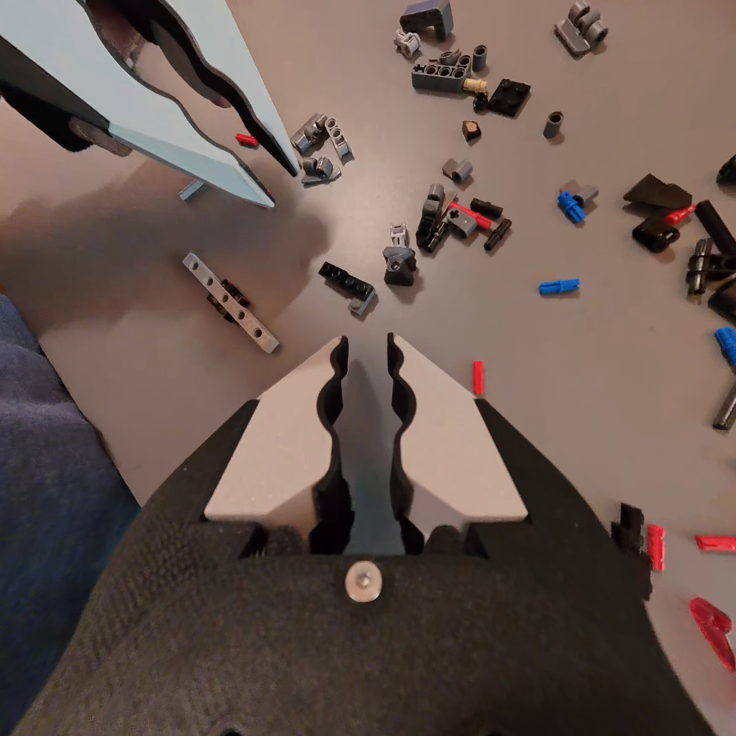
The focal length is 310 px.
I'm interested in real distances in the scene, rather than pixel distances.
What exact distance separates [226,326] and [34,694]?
174 millimetres

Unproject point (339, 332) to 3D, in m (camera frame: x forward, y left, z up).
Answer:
(0.168, 0.016, 0.020)

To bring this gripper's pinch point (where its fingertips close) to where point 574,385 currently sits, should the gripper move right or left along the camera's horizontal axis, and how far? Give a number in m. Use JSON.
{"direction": "right", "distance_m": 0.091}

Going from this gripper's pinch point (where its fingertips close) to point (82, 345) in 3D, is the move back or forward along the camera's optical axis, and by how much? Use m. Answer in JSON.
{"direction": "forward", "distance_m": 0.055}

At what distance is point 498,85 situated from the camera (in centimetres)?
16.5

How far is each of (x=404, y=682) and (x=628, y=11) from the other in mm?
283

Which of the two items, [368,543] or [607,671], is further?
[368,543]

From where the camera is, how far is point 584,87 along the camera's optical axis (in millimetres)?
157

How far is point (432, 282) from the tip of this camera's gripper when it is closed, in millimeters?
45

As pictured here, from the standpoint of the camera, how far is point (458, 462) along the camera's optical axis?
74mm

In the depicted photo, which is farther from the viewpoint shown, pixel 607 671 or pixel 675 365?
pixel 675 365

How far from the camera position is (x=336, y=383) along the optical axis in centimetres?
10.2

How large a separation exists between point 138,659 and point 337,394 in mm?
73

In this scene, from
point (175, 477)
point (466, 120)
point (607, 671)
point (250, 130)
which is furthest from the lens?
point (466, 120)

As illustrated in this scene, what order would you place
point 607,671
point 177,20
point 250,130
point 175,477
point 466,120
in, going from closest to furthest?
point 607,671
point 175,477
point 177,20
point 250,130
point 466,120

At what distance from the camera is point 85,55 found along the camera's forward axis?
10.6cm

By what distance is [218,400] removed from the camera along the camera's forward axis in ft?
0.58

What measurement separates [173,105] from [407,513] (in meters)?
0.17

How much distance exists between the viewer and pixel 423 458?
0.247 feet

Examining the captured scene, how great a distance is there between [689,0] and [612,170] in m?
0.10

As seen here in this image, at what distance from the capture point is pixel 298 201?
0.19m

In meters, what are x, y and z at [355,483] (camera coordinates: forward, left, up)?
(0.153, 0.006, -0.057)

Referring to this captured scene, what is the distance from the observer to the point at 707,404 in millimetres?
125

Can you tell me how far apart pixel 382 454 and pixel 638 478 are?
0.11m

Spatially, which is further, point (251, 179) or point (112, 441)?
point (112, 441)

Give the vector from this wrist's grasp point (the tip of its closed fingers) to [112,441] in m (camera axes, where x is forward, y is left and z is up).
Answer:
(0.038, 0.158, -0.060)

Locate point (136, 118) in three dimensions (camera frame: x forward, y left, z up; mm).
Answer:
(117, 88, 95)
